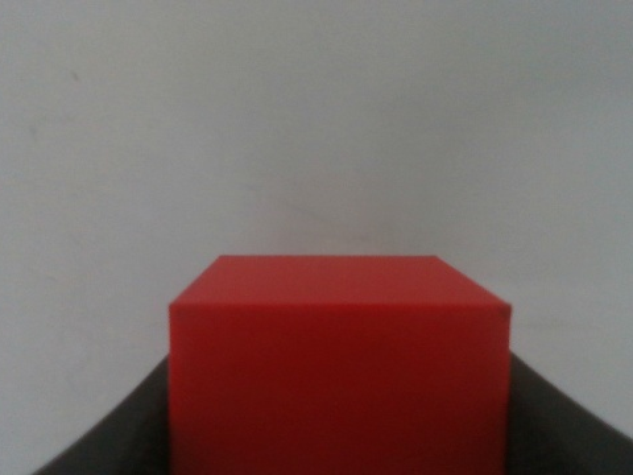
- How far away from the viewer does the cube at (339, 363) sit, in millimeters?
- around 94 millimeters
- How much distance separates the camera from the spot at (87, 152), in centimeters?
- around 18 centimeters
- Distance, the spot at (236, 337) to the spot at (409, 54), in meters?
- around 0.12 meters
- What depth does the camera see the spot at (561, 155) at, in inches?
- around 7 inches
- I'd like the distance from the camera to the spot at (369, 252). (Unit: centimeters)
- around 18 centimeters
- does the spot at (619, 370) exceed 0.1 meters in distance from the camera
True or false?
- true
